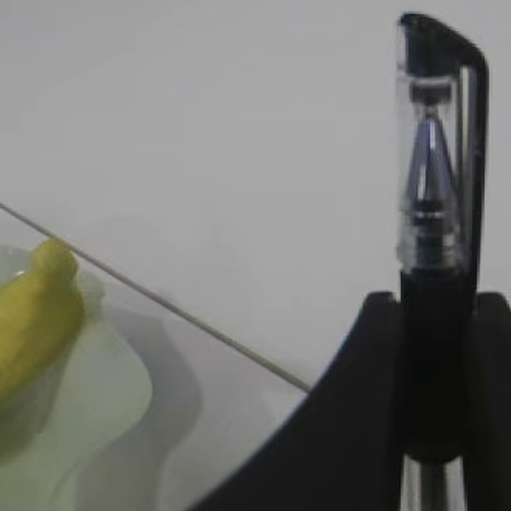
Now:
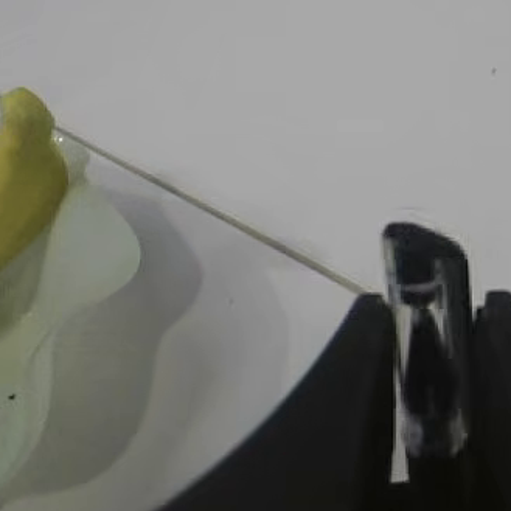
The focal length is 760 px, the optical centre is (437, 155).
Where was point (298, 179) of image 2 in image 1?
[293, 299]
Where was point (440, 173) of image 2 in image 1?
hidden
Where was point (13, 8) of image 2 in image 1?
[22, 117]
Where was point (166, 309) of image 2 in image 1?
[169, 432]
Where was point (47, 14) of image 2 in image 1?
[55, 124]
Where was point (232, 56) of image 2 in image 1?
[231, 171]
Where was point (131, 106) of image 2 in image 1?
[135, 221]
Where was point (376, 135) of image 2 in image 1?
[365, 255]
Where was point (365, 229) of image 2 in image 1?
hidden
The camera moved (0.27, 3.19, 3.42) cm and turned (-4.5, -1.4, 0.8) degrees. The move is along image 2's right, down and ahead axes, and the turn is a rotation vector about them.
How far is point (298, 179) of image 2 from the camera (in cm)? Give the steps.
In image 1: (293, 299)
Lens distortion: small
Corrected for the turn = (293, 299) rotated by (4.5, 1.4, -0.8) degrees = (315, 239)
Parallax in y = 239 − 179 = 60 px
Pixels from centre = 239 − 155 = 84 px
Depth = (focal length × move down − pixels from centre × move ahead) ÷ parallax = (760 × 3.19 − 84 × 3.42) ÷ 60 = (2424.4 − 287.28) ÷ 60 = 2137.12 ÷ 60 = 35.6 cm
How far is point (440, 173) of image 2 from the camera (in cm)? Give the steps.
In image 1: hidden, so can't triangulate
Depth by eye ≈ 36.0 cm
